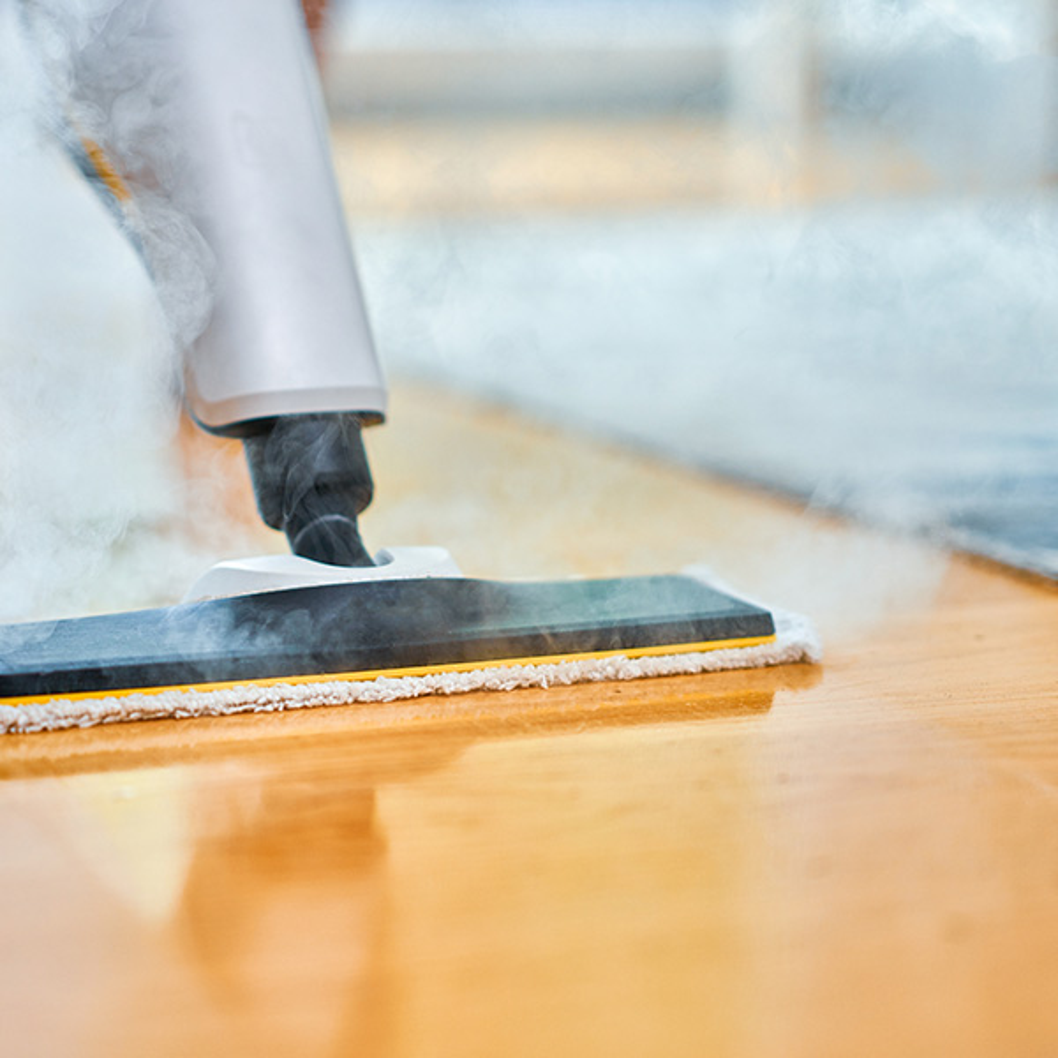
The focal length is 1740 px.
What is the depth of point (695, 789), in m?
0.51
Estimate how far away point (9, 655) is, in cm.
59.4
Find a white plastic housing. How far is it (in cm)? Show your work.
Location: (318, 572)
Edges: (191, 586), (452, 561)
Apparent size = √((452 - 191)² + (586 - 561)²) = 262 px
Physical size ≈ 9.5 cm
Depth = focal length × physical size / apparent size = 1740 × 9.5 / 262 = 63.1 cm
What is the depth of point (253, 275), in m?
0.65
